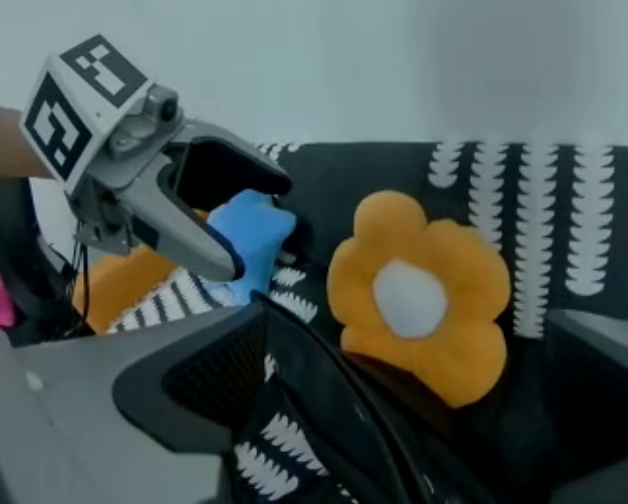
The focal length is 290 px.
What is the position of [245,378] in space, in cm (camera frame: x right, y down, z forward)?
(-2.7, 4.8, 11.7)

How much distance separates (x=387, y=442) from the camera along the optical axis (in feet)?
0.610

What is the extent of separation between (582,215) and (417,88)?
0.284 m

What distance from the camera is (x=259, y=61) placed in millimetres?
598

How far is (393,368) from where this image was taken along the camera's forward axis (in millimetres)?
408

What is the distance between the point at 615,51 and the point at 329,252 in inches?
22.45

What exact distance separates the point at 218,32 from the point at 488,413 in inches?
38.29

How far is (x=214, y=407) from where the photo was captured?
0.102 metres

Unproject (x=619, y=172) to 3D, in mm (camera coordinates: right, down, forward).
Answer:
(306, -64, 187)

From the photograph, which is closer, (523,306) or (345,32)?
(523,306)

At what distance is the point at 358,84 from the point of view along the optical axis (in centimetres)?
43.5

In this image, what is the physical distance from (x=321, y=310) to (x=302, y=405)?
0.304m

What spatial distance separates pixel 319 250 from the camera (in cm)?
64.2

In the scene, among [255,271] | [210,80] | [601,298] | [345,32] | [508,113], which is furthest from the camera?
[210,80]

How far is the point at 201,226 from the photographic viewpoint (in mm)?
192

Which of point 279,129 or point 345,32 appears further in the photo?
point 279,129

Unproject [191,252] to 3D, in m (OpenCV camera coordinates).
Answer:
(-0.074, 0.002, 0.185)

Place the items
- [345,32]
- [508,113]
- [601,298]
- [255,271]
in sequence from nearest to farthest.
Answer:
[601,298], [508,113], [345,32], [255,271]

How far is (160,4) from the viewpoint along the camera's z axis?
86.3cm

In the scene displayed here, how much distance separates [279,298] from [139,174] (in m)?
0.492

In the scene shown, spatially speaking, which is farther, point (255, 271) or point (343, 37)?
point (255, 271)

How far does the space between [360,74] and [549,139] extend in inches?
12.29

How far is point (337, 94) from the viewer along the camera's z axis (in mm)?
484
